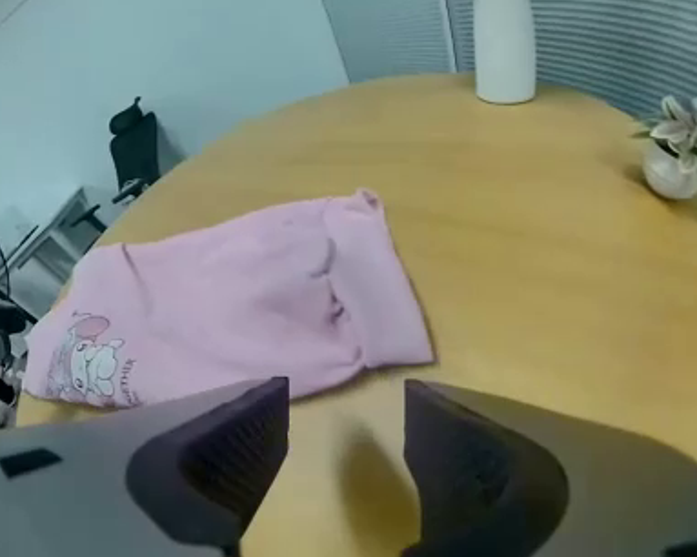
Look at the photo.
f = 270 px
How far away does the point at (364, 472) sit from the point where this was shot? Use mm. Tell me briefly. 130 mm, roughly.
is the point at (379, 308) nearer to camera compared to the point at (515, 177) Yes.
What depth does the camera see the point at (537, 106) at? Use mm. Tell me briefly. Its depth is about 300 mm.
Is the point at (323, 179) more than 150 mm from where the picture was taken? Yes.
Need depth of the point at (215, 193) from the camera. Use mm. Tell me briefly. 390 mm.
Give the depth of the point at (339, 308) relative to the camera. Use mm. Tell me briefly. It's 183 mm away.
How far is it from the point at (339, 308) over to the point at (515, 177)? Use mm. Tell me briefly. Estimated: 207 mm.
